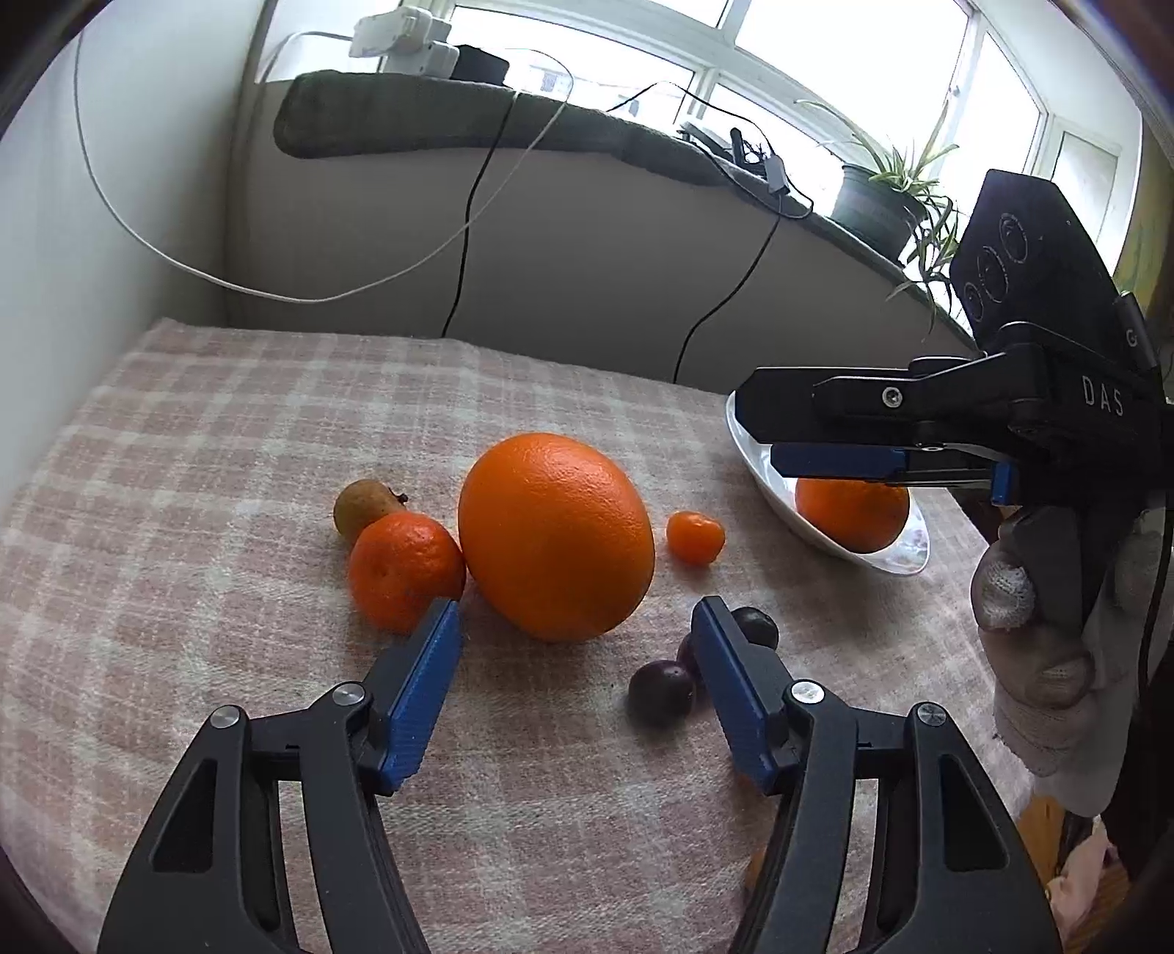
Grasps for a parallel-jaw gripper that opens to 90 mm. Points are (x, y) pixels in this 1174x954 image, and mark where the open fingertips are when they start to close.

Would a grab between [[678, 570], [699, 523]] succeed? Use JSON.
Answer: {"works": true}

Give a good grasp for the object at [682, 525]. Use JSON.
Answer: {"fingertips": [[653, 520], [724, 568]]}

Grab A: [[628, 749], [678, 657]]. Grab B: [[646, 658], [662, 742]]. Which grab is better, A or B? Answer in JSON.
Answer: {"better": "B", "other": "blocked"}

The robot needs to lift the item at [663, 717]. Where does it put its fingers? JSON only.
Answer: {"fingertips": [[615, 650], [696, 744]]}

